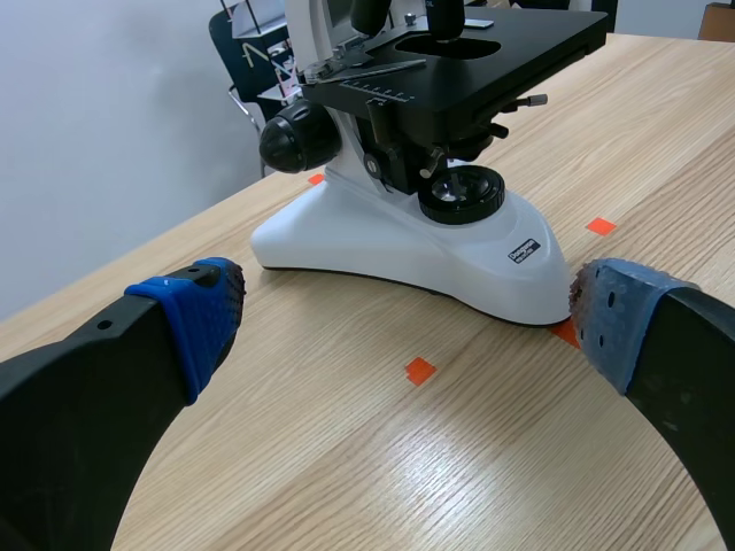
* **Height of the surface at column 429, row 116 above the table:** 18.2 centimeters
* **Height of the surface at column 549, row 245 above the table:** 5.4 centimeters
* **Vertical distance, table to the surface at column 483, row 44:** 18.4 centimeters
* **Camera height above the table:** 27.8 centimeters
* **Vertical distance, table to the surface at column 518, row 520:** 0.0 centimeters
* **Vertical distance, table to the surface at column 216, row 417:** 0.0 centimeters
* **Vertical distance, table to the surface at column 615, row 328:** 19.5 centimeters
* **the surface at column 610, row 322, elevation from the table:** 19.4 centimeters
